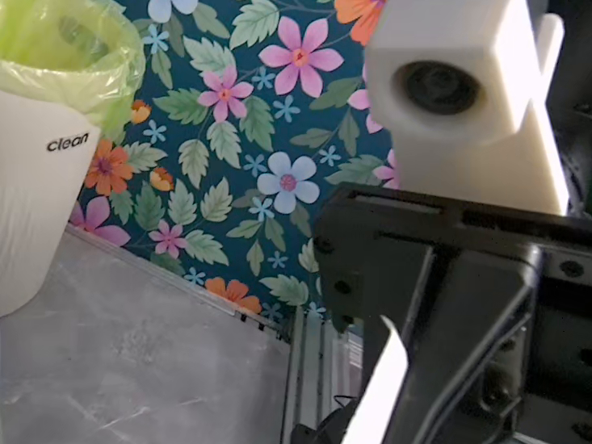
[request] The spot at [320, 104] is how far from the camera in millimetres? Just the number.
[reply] 735
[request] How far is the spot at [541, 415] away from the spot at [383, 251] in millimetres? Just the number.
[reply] 72
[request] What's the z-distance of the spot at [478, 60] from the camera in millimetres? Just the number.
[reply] 121
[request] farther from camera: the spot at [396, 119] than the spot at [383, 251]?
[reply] No.
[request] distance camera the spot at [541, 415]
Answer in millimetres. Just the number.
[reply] 189
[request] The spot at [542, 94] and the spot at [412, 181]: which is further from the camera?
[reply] spot at [412, 181]
